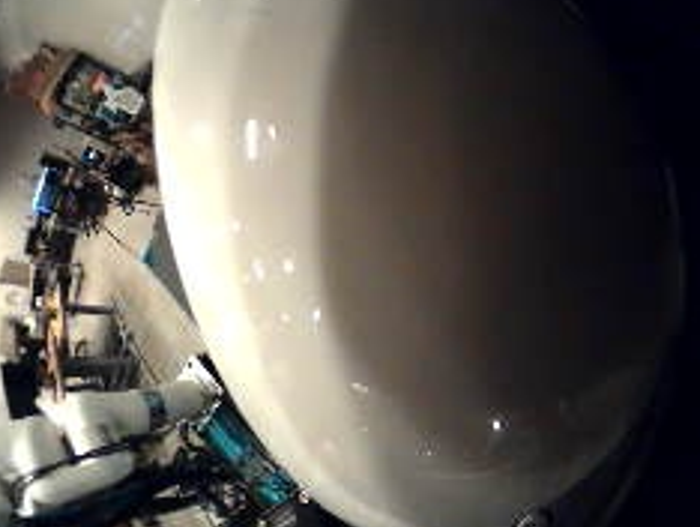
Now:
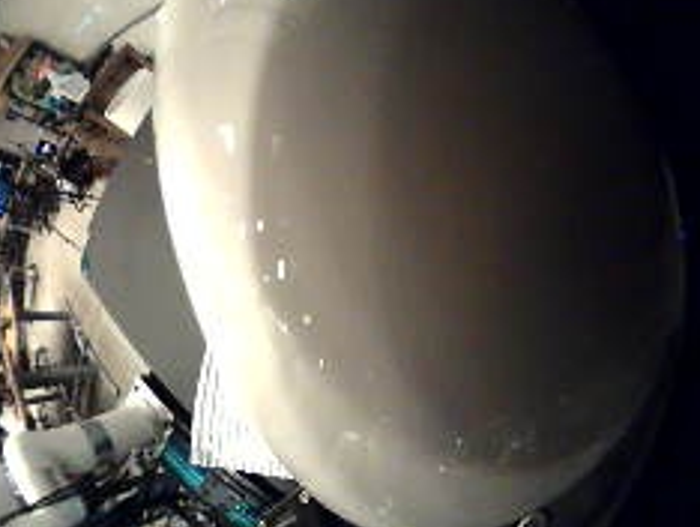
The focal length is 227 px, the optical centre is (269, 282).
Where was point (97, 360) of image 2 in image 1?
[138, 353]
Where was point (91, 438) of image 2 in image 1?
[147, 403]
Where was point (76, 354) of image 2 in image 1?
[117, 347]
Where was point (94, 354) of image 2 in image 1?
[136, 347]
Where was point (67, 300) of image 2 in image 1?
[112, 296]
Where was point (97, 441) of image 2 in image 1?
[152, 406]
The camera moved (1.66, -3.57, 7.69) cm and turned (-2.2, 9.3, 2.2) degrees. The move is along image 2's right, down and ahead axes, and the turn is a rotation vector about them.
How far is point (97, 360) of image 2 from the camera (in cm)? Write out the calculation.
In image 1: (138, 353)
Lens distortion: too large to triangulate
Estimated depth ~ 154.7 cm
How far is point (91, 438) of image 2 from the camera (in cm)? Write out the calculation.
In image 1: (147, 403)
Lens distortion: too large to triangulate
Estimated depth ~ 27.3 cm
